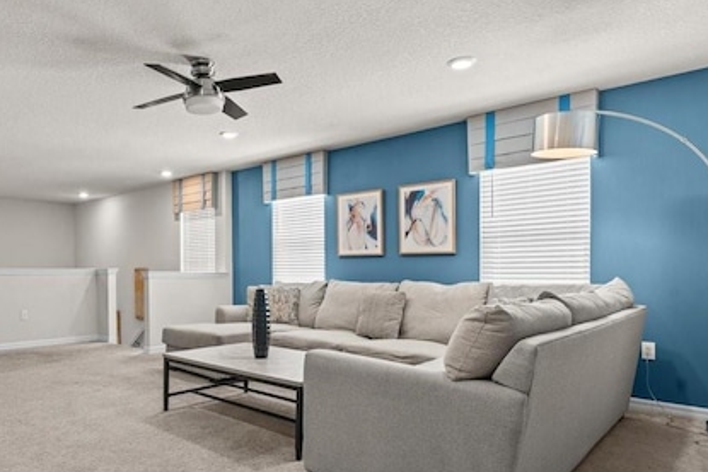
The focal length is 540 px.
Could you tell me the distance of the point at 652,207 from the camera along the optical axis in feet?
13.7

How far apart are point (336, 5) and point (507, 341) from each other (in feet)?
6.28

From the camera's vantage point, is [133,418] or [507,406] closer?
[507,406]

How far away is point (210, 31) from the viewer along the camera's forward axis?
10.0ft

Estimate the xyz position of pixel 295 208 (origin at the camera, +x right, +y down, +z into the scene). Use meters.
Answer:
(-0.72, -0.32, 6.47)

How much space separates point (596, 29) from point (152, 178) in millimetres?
6125

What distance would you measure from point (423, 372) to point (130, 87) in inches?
121

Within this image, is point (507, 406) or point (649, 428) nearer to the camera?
point (507, 406)

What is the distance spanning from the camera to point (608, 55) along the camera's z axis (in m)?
3.75

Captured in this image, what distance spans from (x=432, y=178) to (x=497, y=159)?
2.29 feet

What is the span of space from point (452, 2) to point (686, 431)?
9.60ft

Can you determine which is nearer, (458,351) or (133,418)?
(458,351)

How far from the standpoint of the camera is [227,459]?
2.72 meters

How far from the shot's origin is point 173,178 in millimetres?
7762

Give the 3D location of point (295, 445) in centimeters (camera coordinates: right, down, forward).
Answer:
(-32, 113, 281)

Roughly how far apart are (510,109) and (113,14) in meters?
3.27

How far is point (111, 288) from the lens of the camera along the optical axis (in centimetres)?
685

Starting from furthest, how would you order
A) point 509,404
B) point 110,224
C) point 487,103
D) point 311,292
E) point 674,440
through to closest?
1. point 110,224
2. point 311,292
3. point 487,103
4. point 674,440
5. point 509,404

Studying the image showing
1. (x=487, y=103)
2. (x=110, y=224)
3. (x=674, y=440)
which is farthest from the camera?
(x=110, y=224)

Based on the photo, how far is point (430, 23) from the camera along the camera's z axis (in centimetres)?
313

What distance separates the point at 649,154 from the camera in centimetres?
421

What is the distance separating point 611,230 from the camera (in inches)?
170

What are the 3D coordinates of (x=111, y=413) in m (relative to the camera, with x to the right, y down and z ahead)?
(-1.69, 1.24, 3.49)
